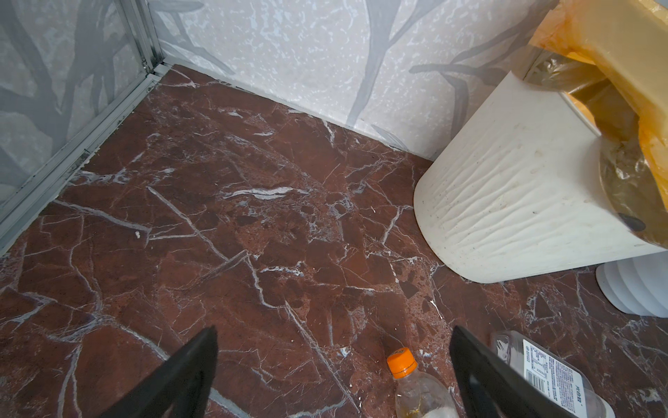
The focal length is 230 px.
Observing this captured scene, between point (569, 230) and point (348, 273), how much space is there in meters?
0.246

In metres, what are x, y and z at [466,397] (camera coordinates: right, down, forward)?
(0.048, 0.063, 0.084)

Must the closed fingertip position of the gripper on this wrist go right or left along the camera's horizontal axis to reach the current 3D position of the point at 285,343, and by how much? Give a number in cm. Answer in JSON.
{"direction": "left", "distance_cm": 5.5}

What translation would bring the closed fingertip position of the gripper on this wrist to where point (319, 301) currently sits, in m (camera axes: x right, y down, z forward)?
(-0.017, 0.062, 0.210)

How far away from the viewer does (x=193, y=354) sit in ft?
0.261

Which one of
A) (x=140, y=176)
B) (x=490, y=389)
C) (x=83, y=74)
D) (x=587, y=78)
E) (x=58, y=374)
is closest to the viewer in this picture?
(x=490, y=389)

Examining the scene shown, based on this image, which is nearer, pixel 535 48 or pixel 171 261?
pixel 535 48

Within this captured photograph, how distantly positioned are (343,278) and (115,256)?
0.271m

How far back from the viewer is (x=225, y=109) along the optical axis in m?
0.401

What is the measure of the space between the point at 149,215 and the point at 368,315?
304mm

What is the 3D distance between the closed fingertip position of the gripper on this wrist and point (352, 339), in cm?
22.8

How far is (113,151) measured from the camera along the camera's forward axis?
0.313 metres

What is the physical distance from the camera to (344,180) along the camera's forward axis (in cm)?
40.7

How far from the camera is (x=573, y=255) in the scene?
0.258 metres

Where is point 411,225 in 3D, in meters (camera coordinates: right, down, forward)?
(0.135, 0.028, 0.405)

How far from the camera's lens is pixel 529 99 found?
23.0 centimetres

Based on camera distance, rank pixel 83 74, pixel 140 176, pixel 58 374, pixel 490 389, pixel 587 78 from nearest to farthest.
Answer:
1. pixel 490 389
2. pixel 587 78
3. pixel 58 374
4. pixel 140 176
5. pixel 83 74

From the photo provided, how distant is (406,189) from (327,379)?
0.311 meters

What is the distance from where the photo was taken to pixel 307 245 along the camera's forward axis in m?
0.334

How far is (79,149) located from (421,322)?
53.1 cm

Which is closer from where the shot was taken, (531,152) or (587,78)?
(587,78)

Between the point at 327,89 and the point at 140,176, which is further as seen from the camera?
the point at 327,89

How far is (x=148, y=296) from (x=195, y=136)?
22.0 cm

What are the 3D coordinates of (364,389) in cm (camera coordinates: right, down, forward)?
(3.8, 19.9, 27.5)

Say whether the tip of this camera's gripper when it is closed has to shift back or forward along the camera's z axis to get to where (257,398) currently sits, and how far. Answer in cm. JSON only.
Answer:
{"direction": "forward", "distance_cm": 14.9}

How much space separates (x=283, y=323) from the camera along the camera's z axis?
0.281m

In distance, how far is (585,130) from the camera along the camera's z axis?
0.635ft
